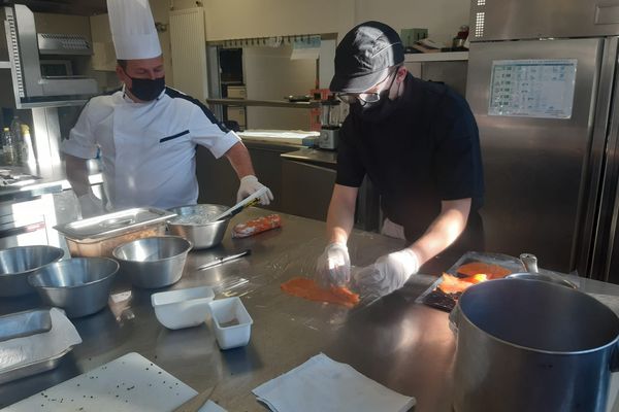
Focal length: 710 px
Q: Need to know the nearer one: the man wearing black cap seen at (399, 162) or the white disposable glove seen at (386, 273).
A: the white disposable glove
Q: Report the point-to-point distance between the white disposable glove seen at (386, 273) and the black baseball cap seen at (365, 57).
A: 2.2 ft
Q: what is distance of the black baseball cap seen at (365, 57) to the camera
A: 7.2 ft
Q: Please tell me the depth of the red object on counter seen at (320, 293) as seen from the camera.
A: 7.0 ft
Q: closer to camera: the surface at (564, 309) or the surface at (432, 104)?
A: the surface at (564, 309)
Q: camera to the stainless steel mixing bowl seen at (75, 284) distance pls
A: 6.8 ft
